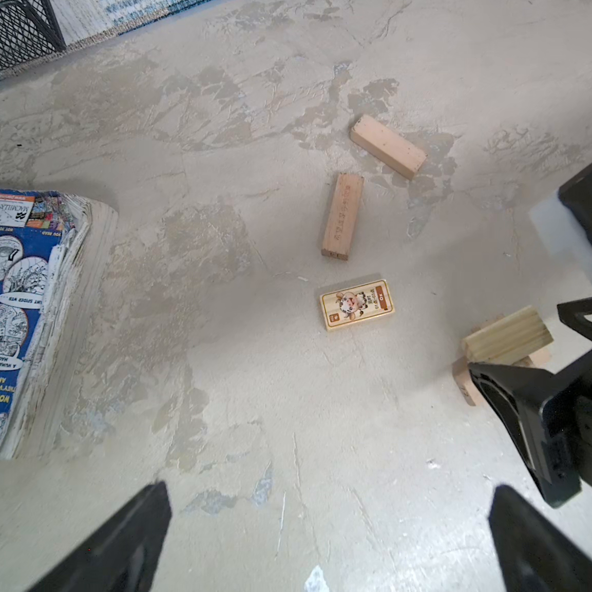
Question: Moving from the lettered bar to the tower, does the horizontal pixel coordinate increase?
Answer: Yes

Question: Suppose the card block located at (357, 305) was accidentally set down in the tower's spot. To return it, should it go left or right in this view?
Answer: Left

